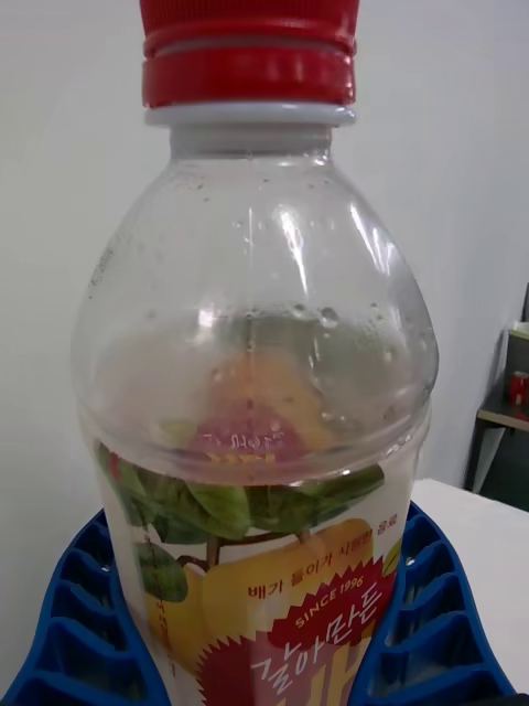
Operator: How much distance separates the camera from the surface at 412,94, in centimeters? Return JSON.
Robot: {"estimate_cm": 42.6}
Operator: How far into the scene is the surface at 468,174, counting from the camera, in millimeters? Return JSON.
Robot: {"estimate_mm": 649}
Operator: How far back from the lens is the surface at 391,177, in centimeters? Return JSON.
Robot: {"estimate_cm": 43.0}
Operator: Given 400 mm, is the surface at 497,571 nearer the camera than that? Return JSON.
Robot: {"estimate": false}
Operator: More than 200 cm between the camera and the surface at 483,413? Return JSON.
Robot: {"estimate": false}
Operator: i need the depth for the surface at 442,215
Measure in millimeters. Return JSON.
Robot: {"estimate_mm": 591}
